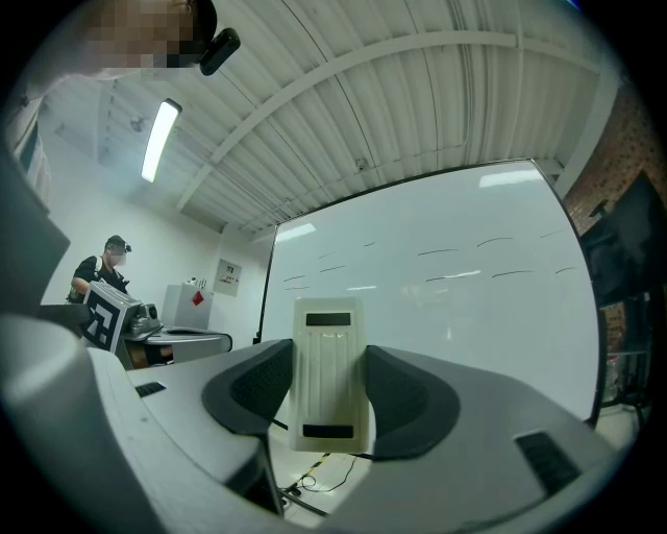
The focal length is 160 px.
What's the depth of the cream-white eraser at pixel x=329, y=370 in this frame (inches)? 3.5 inches
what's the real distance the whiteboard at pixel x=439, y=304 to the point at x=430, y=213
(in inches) 10.9 inches
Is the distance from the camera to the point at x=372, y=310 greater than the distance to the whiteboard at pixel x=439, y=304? yes
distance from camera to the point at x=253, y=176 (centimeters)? 169.6 centimeters
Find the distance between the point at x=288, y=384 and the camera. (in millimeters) 82 millimeters
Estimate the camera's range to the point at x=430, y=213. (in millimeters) 437 millimeters
